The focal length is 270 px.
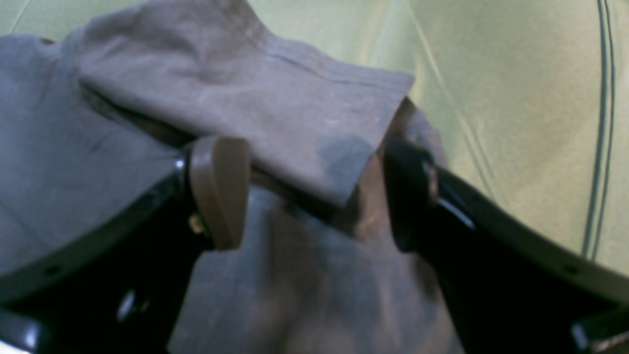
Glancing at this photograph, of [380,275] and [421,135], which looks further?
[421,135]

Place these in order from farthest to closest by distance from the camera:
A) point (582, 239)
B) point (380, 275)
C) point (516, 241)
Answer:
point (582, 239) → point (380, 275) → point (516, 241)

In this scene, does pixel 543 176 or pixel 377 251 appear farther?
pixel 543 176

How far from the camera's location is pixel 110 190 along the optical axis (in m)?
0.121

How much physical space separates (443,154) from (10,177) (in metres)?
0.236

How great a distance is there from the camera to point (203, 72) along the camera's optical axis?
12.9cm

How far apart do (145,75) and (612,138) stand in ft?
0.812

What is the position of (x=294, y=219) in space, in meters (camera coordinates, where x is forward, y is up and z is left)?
(0.120, -0.019, 0.009)

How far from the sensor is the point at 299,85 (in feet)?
0.436

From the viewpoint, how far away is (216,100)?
0.407 feet

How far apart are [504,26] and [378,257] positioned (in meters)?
0.159

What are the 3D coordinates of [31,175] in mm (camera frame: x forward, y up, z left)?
(143, 1, 154)

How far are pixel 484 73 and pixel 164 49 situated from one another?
0.571 ft

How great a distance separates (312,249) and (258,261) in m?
0.024

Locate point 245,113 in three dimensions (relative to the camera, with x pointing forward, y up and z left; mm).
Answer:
(123, 29, 32)

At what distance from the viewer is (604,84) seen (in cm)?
15.3

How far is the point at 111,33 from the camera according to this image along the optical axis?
0.128 metres

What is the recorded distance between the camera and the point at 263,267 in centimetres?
11.5

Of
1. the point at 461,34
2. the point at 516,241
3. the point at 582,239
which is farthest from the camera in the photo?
the point at 461,34

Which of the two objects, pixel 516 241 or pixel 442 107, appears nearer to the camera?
pixel 516 241

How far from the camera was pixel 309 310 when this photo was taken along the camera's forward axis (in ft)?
0.370

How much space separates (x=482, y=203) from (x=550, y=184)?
113mm

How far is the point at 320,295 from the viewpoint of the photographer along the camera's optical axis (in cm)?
11.4
